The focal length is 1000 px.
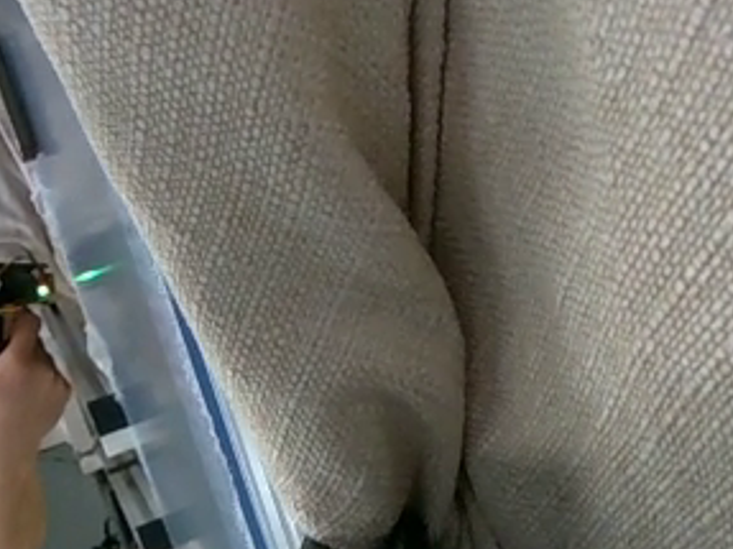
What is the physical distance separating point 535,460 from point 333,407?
0.083 feet

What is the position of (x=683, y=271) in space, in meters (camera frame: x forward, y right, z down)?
(0.079, 0.025, 0.000)

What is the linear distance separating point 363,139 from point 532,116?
2.8 centimetres

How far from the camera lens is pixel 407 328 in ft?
0.401

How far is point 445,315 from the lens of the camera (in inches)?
4.90

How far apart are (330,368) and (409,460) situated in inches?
0.72

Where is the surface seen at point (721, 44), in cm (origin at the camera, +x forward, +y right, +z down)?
(6.8, 2.4, -1.5)

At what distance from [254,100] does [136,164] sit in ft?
0.047

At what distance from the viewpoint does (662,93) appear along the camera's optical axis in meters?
0.076

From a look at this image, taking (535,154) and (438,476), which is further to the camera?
(438,476)

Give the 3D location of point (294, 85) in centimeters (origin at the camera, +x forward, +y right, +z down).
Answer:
(11.0, -0.8, -2.0)

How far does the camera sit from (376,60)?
11.5 centimetres

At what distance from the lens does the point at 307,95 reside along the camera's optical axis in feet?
0.365

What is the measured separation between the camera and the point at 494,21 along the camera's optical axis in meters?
0.098

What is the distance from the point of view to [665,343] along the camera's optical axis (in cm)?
8.4

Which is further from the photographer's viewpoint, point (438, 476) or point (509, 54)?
point (438, 476)

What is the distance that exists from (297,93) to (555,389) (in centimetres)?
4.2

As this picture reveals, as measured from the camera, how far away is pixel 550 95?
0.302 feet

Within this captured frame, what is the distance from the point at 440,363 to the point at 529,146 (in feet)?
0.118

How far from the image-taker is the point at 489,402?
12.6 centimetres
